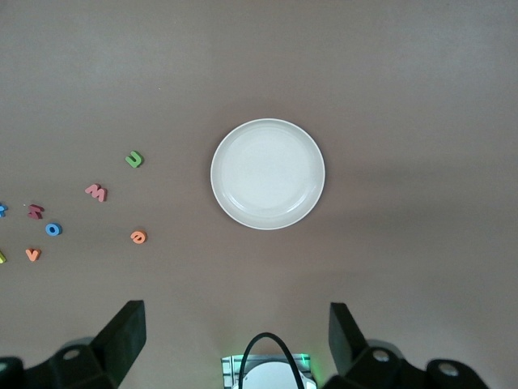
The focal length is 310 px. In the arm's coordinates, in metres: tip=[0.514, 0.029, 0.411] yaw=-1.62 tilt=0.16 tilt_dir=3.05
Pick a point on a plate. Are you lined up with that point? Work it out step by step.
Plate: pixel (267, 169)
Spot straight below the gripper: (253, 167)
Gap right in the image ≈ 0.025 m
Gap up in the image ≈ -0.005 m
Image right, in the arm's axes = (cos(yaw), sin(yaw)) = (cos(-1.62), sin(-1.62)) = (-0.049, -0.999)
Image up, in the arm's axes = (-sin(yaw), cos(yaw)) = (0.999, -0.049)
Move = gap right × image right + gap up × image up = 0.025 × (-0.049, -0.999) + (-0.005) × (0.999, -0.049) = (-0.006, -0.025) m
Target = tip + move = (0.514, 0.029) + (-0.006, -0.025) = (0.508, 0.004) m
Length of the move = √((-0.006)² + (-0.025)²) = 0.026 m
Lined up (within 0.02 m)? 0.026 ≥ 0.02, so no
